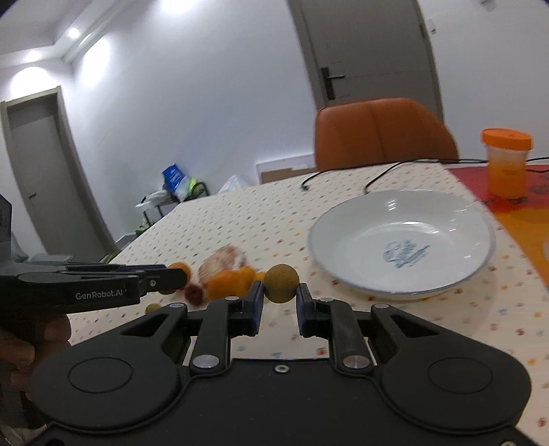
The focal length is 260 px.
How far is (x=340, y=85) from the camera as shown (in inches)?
57.50

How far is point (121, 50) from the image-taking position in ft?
5.073

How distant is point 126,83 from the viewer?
1702mm

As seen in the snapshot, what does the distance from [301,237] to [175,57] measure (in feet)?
6.492

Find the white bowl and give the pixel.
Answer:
(353, 281)

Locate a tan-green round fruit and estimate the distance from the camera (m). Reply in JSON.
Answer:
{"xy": [281, 283], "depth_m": 0.139}

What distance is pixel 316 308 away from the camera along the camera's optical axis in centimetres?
10.2

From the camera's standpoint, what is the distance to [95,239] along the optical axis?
2283mm

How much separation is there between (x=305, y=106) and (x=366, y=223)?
1505mm

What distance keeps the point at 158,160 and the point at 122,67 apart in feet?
3.264

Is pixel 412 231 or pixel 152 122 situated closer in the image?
pixel 412 231

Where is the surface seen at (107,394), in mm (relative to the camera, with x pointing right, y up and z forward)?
(-38, -36, 37)

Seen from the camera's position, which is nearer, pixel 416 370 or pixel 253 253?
pixel 416 370

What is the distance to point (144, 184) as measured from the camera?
217.4 centimetres

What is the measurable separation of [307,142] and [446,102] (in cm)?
100.9

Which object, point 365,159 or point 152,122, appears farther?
point 152,122

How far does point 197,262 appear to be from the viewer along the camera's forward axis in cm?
37.6

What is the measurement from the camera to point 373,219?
32.9cm

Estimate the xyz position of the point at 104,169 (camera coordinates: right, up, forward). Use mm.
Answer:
(-1885, 618, 2201)
